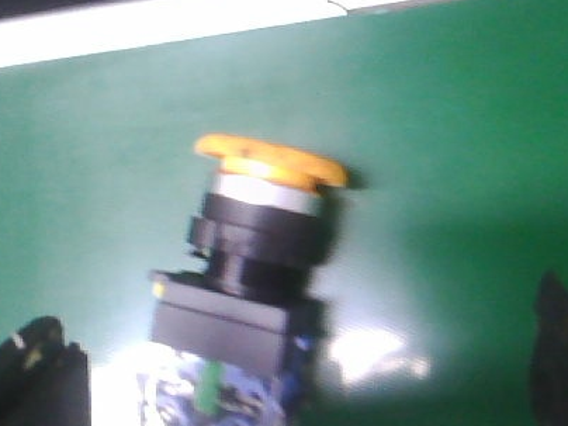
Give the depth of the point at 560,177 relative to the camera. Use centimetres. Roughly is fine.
17 cm.
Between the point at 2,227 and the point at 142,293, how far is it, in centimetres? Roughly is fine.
5 cm.
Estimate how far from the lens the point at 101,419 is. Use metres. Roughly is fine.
0.19 m.
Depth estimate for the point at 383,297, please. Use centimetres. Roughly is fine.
18 cm.
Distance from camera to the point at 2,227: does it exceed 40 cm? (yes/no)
No.
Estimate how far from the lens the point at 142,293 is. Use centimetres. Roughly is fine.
19 cm.
